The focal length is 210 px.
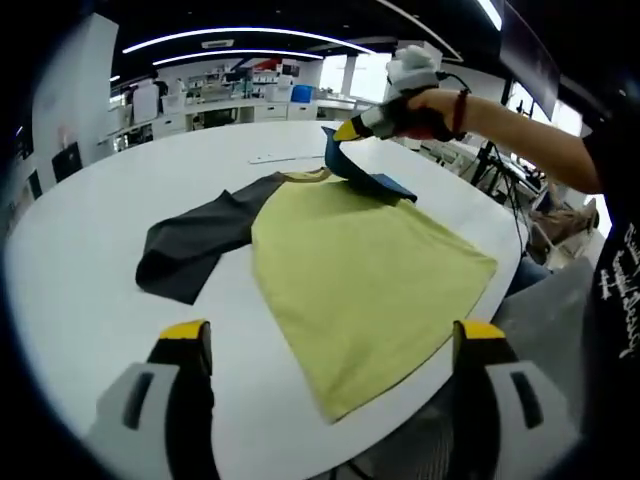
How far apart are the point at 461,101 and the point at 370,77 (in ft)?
20.425

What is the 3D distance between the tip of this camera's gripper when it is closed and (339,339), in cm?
8.8

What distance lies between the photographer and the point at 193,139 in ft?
2.192

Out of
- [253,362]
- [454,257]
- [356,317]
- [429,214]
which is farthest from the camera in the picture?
[429,214]

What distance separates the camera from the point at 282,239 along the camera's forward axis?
0.948 ft

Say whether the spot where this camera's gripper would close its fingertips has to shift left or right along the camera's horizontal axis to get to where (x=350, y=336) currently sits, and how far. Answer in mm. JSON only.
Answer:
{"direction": "right", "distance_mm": 24}

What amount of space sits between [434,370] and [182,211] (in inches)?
17.38

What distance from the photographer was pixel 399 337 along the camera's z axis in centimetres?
20.0

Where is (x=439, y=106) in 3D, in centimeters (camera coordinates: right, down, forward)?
(14.3, -16.7, 21.0)

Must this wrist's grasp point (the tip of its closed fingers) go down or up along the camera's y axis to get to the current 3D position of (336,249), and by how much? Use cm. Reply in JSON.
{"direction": "up", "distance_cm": 3.0}

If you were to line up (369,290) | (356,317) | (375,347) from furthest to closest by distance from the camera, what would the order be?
(369,290) → (356,317) → (375,347)

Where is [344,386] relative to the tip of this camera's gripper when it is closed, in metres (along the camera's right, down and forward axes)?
(0.016, 0.086, 0.030)

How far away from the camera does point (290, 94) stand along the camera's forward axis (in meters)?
2.142

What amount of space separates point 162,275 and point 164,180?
1.066 feet

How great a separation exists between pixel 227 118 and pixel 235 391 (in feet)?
11.306

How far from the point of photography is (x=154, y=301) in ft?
0.576

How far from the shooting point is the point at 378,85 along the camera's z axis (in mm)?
4549

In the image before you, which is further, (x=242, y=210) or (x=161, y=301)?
(x=242, y=210)

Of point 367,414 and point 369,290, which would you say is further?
point 369,290

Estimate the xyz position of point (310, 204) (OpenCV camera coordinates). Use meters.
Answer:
(-0.034, -0.054, 0.369)

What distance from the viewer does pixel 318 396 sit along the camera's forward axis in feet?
0.474

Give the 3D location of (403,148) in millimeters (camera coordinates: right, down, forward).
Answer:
(350, -409, 898)

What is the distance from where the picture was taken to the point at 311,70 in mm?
5547

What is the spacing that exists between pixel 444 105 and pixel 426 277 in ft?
0.781

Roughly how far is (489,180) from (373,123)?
1975 mm

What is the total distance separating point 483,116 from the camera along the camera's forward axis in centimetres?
18.2
